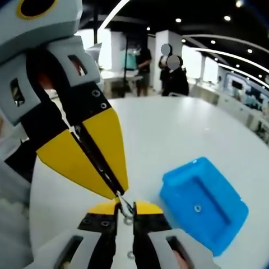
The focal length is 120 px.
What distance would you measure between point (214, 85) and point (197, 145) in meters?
4.977

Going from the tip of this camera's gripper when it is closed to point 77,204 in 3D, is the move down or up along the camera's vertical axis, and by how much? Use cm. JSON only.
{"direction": "down", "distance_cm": 5.7}

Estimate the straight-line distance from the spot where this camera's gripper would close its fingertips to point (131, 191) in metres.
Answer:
0.099

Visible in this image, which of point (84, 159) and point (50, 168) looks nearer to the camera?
point (84, 159)

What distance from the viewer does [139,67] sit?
1.954m

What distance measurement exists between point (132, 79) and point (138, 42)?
0.729 m

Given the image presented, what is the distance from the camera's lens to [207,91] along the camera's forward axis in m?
2.611

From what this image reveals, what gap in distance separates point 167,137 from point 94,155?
337mm

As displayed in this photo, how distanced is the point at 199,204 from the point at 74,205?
0.246 m

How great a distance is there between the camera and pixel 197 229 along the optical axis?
0.115 meters

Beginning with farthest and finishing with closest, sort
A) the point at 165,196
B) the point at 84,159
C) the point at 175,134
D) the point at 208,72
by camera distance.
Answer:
the point at 208,72 > the point at 175,134 > the point at 165,196 > the point at 84,159

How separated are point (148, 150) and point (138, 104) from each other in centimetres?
37.2

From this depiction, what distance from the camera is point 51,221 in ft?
0.425

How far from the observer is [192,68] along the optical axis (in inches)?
148.40

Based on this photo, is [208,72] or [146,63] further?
[208,72]

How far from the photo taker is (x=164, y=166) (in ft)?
0.902

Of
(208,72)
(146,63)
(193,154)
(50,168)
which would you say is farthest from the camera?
(208,72)

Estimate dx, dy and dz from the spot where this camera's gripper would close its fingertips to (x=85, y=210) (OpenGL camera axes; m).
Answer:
(-0.080, -0.063, -0.045)

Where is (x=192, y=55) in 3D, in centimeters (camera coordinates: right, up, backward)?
(231.6, 309.9, -348.8)

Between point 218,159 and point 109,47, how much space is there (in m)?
4.071

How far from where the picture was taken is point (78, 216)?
6.03 inches

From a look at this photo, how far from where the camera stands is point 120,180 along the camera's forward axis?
6.8cm

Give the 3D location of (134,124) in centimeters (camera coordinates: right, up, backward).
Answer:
(-0.1, 3.6, -43.4)

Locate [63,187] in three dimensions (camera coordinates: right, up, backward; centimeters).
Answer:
(-14.6, -10.9, -19.7)

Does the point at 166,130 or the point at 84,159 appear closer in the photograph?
the point at 84,159

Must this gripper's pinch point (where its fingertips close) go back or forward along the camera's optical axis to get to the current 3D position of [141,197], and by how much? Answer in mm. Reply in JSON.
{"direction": "forward", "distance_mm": 80}

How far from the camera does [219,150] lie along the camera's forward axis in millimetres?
345
